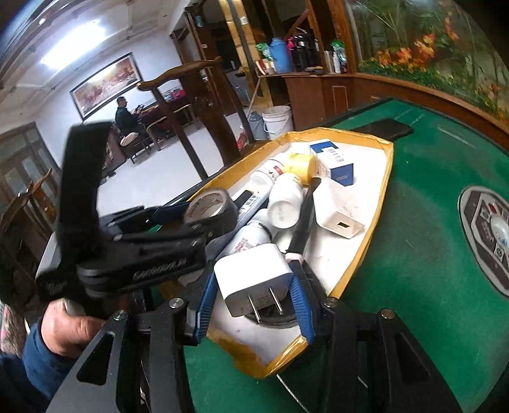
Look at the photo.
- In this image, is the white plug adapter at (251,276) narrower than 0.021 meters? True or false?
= False.
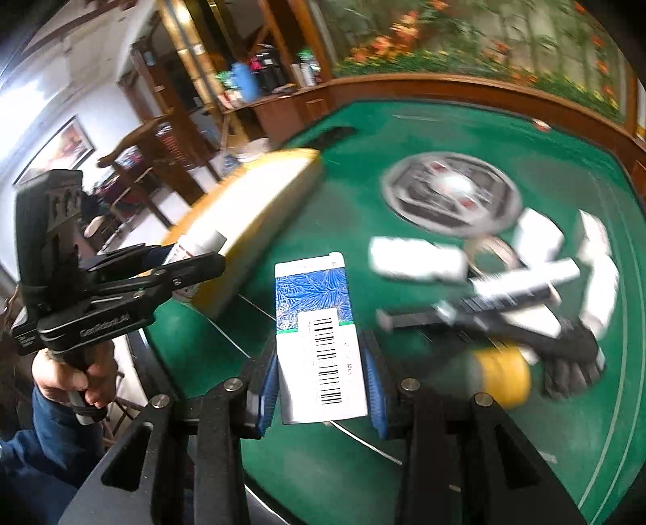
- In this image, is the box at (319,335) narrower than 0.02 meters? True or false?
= False.
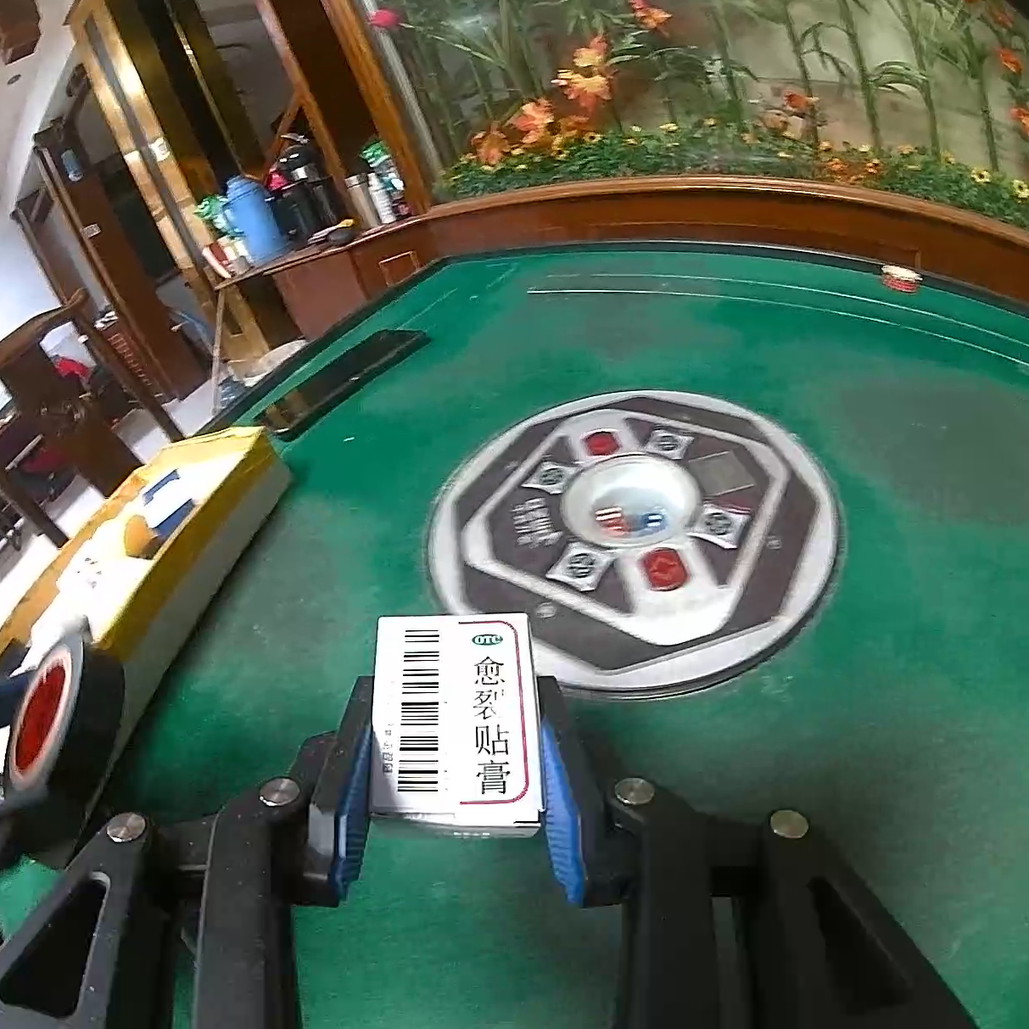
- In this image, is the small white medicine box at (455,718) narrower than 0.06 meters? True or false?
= True.
